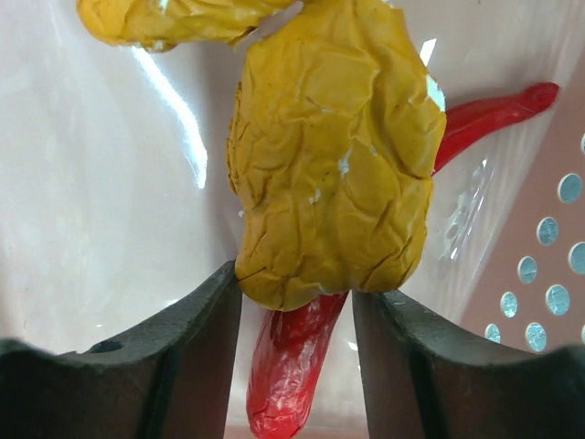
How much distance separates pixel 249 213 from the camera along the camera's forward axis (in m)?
0.11

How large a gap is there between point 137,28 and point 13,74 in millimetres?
58

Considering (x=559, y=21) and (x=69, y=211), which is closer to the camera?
(x=559, y=21)

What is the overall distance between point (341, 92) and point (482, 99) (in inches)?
2.43

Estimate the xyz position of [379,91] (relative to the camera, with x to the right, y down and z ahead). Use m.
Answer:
(0.019, -0.029, 0.087)

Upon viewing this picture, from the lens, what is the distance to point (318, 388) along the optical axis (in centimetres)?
17.9

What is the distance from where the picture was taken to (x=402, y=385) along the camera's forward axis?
0.252ft

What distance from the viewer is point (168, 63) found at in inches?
4.61

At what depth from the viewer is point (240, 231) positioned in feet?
0.47

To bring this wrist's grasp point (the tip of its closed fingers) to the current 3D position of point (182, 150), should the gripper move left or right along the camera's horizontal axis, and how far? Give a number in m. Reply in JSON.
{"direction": "left", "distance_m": 0.038}

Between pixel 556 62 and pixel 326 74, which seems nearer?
pixel 326 74

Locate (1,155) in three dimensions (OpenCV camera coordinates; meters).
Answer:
(-0.094, -0.021, 0.129)

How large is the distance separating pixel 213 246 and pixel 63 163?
5.6cm

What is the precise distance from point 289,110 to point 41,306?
133 mm

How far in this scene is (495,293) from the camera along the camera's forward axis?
140 mm

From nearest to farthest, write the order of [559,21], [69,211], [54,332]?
[559,21]
[69,211]
[54,332]

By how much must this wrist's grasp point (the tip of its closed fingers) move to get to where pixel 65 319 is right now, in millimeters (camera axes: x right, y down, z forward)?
(-93, 21, 10)

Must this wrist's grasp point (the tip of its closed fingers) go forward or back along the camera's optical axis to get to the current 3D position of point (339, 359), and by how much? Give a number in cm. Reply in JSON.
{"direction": "forward", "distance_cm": 2.3}

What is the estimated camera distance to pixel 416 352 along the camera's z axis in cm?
6.9

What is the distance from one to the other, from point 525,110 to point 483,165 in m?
0.02

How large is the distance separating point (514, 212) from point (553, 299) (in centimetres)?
3.4

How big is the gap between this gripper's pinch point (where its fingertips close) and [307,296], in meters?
0.04

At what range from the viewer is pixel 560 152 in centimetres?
11.9

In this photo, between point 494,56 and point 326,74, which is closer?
point 326,74

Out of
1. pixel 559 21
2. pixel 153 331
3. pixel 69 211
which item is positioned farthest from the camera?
pixel 69 211

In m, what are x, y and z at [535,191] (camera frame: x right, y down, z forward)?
(0.080, -0.009, 0.127)

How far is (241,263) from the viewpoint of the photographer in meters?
0.11
